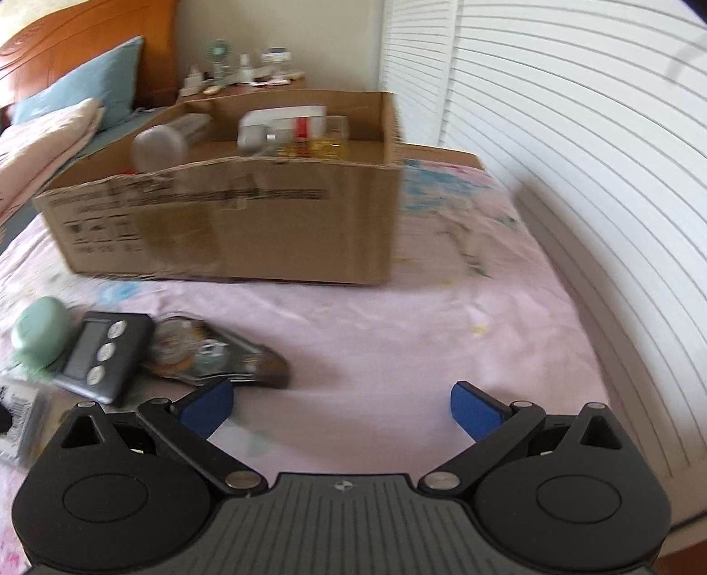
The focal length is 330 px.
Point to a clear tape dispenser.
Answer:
(219, 356)

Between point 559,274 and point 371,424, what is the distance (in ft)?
1.174

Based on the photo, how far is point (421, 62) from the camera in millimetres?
782

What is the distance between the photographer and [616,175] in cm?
25.7

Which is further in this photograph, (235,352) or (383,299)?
(383,299)

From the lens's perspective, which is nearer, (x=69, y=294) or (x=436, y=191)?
(x=69, y=294)

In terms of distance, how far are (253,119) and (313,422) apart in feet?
0.955

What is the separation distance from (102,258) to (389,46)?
1329mm

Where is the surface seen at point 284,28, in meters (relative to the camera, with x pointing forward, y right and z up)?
(1.065, -0.272, 1.069)

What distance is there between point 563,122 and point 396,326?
35.8 centimetres

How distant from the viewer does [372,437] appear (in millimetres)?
134

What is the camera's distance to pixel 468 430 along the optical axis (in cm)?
11.4

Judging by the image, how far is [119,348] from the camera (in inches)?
5.26

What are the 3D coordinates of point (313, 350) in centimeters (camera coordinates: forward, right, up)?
(16.7, -2.0, -3.1)

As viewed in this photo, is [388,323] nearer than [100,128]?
Yes

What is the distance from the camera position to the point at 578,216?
32.9 centimetres

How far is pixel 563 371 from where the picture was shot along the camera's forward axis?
0.154m

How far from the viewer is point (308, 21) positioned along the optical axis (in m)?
1.061
